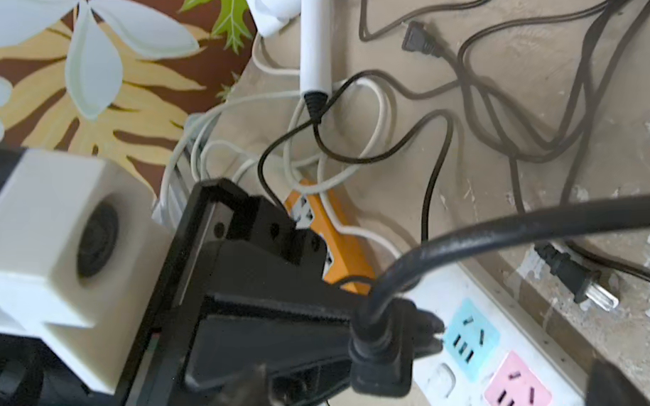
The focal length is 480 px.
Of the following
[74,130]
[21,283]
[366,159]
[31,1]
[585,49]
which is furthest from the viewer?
[74,130]

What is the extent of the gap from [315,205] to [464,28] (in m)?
0.202

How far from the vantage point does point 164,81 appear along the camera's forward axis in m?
0.712

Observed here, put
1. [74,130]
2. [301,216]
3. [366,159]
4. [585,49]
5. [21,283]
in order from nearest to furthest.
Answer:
[21,283] < [585,49] < [366,159] < [301,216] < [74,130]

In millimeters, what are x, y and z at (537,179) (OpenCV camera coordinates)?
(149, -15, 314)

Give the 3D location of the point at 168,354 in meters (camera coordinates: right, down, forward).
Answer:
(-0.049, 0.045, 0.182)

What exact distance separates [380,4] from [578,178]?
28.8 cm

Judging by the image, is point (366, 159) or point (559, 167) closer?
point (559, 167)

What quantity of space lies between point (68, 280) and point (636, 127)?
0.964 feet

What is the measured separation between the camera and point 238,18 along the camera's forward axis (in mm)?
711

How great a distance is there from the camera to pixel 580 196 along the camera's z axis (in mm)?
289

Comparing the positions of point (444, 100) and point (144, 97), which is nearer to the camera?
point (444, 100)

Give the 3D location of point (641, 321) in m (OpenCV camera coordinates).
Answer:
(0.179, 0.063, 0.252)

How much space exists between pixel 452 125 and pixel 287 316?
0.250m

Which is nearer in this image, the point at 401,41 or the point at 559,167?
the point at 559,167

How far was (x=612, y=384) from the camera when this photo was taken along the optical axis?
0.277ft

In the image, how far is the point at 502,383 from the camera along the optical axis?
0.928 feet

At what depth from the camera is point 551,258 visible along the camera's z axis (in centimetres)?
27.6

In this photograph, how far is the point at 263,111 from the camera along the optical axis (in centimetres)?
62.4

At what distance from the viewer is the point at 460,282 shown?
31.6 cm

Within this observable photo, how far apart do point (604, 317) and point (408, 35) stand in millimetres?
272

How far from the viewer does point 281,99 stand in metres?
0.597
